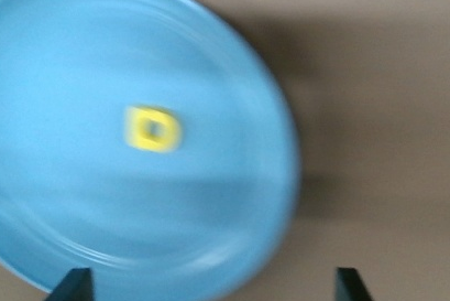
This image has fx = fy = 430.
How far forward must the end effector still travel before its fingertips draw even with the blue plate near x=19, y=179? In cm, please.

9.0 centimetres.

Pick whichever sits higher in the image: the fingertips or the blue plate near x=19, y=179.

The blue plate near x=19, y=179.

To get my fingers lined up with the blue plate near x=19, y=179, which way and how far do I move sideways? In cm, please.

Left 12.2 centimetres.

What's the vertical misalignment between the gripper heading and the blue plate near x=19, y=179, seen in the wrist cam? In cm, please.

Up 1.8 centimetres.

